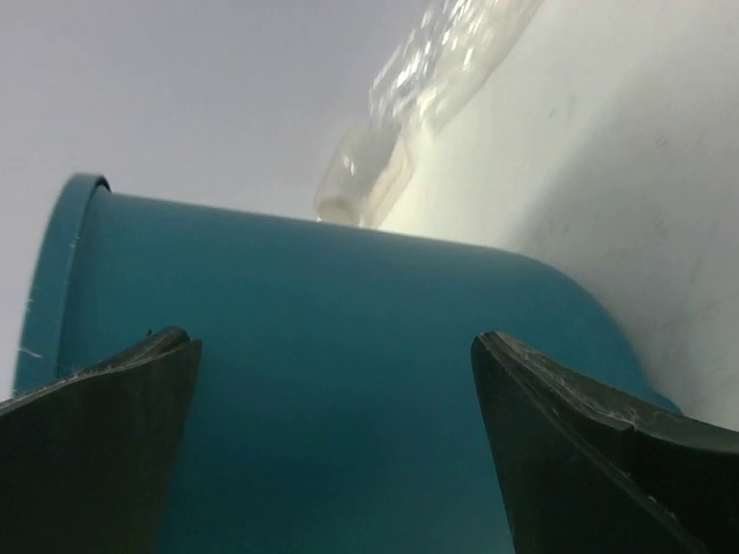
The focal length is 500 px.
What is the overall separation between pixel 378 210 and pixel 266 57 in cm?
20.6

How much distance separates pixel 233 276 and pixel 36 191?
48.5 cm

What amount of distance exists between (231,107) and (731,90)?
40.7 centimetres

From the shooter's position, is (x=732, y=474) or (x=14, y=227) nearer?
(x=732, y=474)

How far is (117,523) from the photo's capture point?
9.4 cm

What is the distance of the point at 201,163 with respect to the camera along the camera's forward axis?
54.2 cm

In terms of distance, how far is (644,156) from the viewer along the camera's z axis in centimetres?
27.6

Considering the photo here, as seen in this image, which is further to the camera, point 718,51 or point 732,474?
point 718,51

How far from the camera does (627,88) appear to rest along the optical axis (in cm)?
28.8

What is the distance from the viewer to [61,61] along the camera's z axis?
421 mm

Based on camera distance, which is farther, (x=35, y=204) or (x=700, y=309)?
(x=35, y=204)

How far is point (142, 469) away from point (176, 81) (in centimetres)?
43.9

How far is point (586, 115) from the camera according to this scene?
1.034ft

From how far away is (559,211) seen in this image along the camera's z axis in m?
0.331

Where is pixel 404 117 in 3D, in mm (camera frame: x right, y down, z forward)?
(36, -167, 527)

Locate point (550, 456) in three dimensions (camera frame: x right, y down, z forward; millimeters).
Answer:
(35, 35, 98)

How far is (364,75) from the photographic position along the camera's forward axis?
494mm
